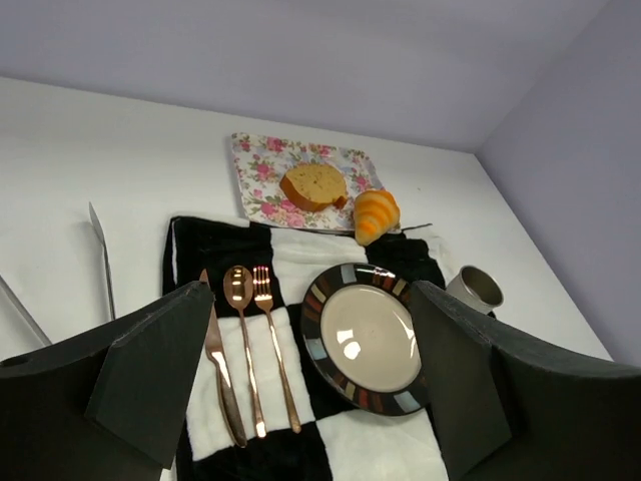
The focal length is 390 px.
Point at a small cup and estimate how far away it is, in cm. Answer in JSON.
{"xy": [473, 286], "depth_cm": 60.9}
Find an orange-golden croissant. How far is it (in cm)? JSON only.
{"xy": [377, 214], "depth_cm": 64.5}
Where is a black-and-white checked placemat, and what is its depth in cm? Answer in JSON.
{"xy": [351, 443], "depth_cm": 44.4}
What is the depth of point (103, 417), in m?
0.077
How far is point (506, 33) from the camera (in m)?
0.776
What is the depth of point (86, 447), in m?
0.073
